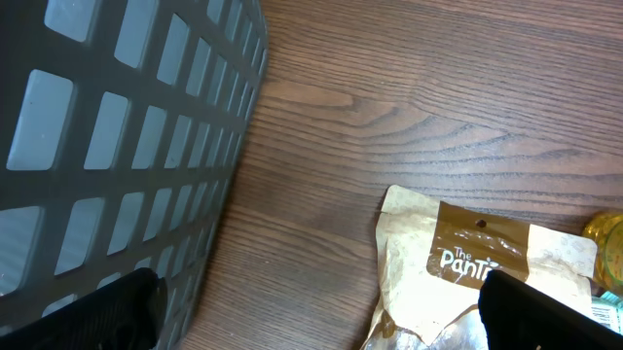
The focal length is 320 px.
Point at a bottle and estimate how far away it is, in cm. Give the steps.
Position in the image: (604, 227)
Edges: (602, 213), (602, 285)
Size in pixels = 285 - 213 = 72 px
Real size ≈ 5.4 cm
Depth = focal length * real size / size in pixels = 320 * 5.4 / 72 = 24.0 cm
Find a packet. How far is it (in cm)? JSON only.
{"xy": [444, 243], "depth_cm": 24.1}
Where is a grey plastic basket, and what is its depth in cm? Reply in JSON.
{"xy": [132, 73], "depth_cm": 11.6}
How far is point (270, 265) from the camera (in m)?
0.292
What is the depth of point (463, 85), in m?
0.264
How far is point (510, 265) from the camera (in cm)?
23.1
